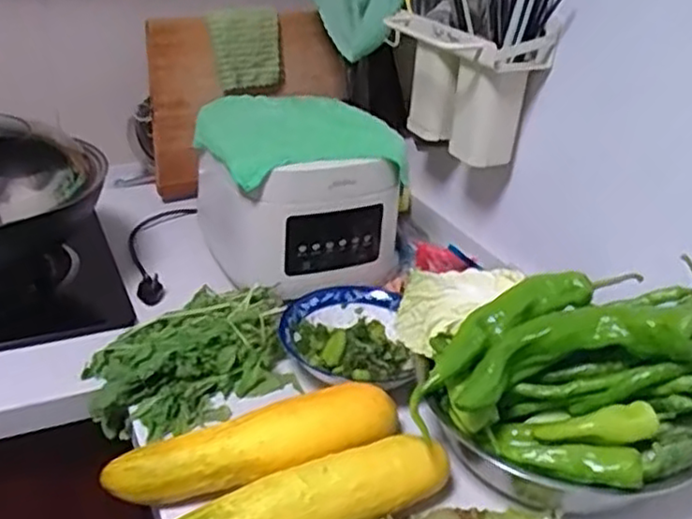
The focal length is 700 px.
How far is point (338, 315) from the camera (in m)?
0.757
